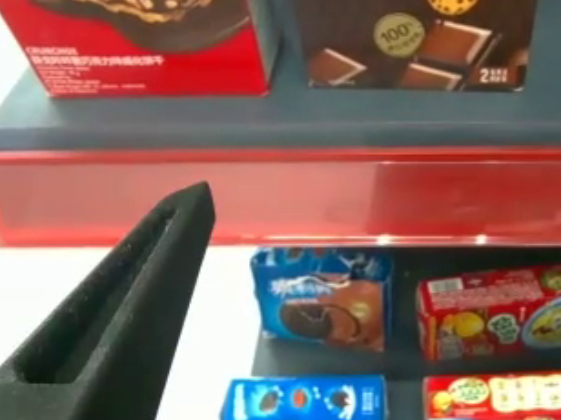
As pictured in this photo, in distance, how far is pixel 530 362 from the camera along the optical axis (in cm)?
57.0

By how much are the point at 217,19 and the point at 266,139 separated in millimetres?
47

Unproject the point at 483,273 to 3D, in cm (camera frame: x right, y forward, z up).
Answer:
(20.0, 55.9, -6.3)

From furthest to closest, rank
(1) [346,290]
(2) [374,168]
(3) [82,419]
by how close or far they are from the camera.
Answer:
(1) [346,290]
(2) [374,168]
(3) [82,419]

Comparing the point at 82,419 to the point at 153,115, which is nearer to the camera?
the point at 82,419

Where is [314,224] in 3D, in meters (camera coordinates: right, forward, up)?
(0.015, 0.245, -0.006)

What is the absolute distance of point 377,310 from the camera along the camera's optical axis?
59.7 centimetres

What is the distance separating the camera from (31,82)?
0.919 ft

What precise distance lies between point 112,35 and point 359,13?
9.4cm

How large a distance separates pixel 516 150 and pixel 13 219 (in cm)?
20.6

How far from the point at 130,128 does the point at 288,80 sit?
6.6cm

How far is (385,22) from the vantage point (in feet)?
0.72

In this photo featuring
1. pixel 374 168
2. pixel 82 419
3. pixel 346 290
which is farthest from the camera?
pixel 346 290

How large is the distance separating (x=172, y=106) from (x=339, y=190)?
7.8 centimetres

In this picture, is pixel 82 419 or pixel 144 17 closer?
pixel 82 419

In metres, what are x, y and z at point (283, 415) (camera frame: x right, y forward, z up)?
(0.004, 0.494, -0.172)

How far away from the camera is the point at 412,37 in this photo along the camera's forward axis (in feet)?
0.73

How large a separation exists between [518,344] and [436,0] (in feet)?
1.52

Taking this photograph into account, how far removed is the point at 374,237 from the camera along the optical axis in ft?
0.80

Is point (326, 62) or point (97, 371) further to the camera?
point (326, 62)

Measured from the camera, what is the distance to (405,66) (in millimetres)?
232

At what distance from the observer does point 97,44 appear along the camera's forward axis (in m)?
0.25

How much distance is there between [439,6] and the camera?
0.688ft
